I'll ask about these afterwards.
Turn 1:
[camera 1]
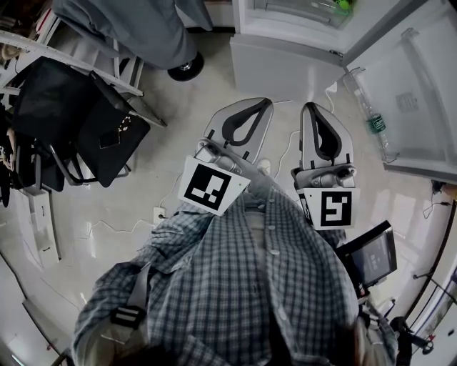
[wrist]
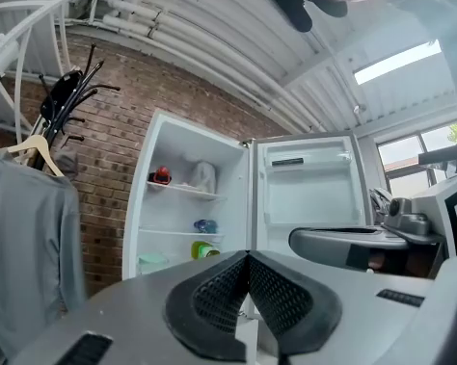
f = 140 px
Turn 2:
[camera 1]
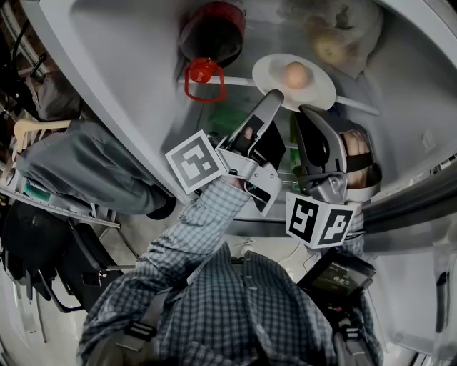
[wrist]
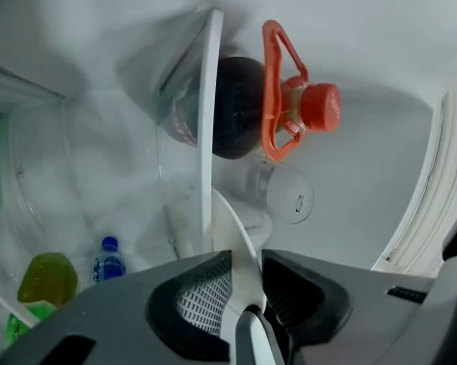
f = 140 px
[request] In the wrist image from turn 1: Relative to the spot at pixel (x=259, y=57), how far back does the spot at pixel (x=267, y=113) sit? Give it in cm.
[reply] It's 48.5cm farther away.
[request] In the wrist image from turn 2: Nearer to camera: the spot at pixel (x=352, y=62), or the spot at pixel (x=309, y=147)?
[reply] The spot at pixel (x=352, y=62), I think.
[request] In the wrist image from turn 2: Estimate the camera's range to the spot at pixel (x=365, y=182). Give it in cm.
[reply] 15.7cm, roughly.
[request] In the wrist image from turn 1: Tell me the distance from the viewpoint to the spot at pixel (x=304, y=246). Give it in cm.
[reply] Around 11.3cm.
